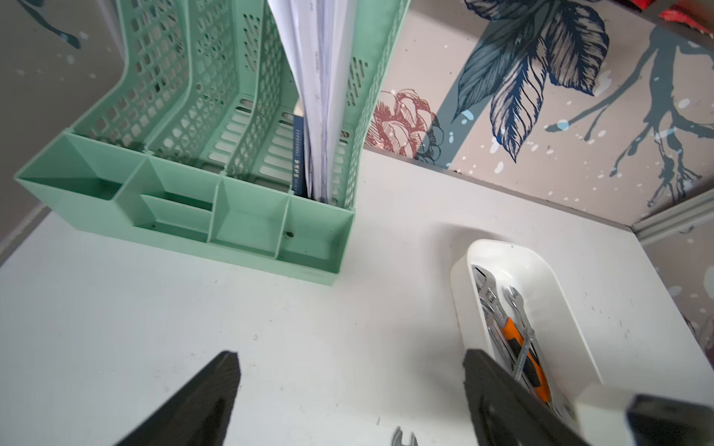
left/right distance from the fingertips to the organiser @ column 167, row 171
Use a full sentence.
Laterally, the organiser @ column 167, row 171 lies away from the gripper tips by 22.0 cm left.
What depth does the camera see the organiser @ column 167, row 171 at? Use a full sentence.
The distance from the camera to the organiser @ column 167, row 171 is 29.8 cm.
